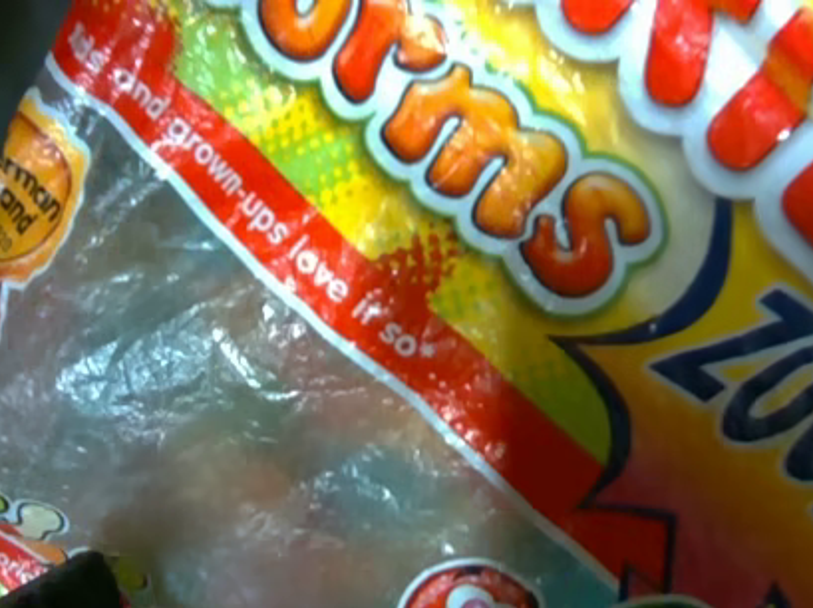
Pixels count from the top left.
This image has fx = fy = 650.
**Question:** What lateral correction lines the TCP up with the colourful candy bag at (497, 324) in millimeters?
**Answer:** Right by 7 mm.

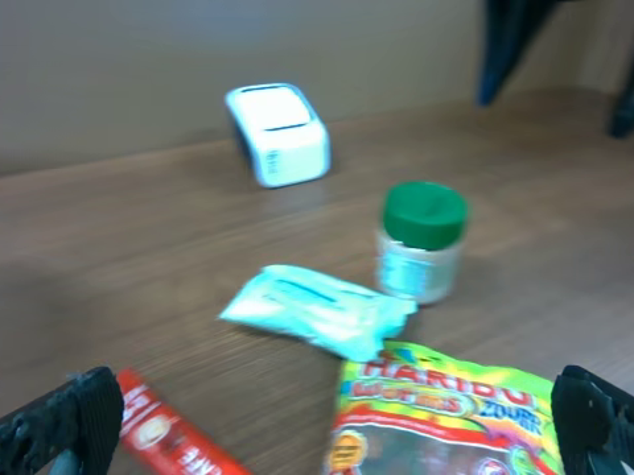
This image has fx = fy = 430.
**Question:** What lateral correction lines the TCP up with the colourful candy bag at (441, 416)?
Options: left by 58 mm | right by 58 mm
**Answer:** right by 58 mm

